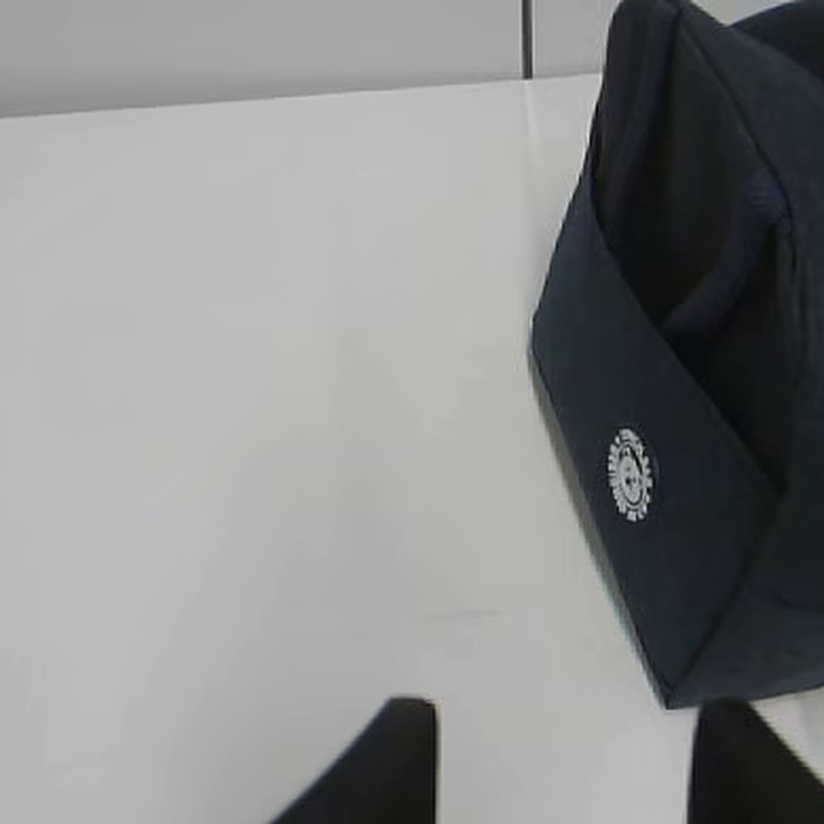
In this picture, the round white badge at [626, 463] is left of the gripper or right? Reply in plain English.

The round white badge at [626, 463] lies to the gripper's right.

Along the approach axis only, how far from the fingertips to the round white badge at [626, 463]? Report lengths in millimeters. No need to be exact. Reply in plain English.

The forward distance from the fingertips along the tool axis to the round white badge at [626, 463] is 260 millimeters.

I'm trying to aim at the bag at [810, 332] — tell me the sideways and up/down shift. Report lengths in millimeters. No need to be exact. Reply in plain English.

The end effector points straight at the bag at [810, 332] after shifting 63 millimeters to the right and 12 millimeters up.

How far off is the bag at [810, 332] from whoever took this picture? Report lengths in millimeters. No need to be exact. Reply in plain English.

The bag at [810, 332] appears at a camera distance of 261 millimeters.

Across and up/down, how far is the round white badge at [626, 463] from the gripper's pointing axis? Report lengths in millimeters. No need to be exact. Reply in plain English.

The in-plane displacement from the gripper axis to the round white badge at [626, 463] amounts to 26 millimeters to the right and 63 millimeters down.

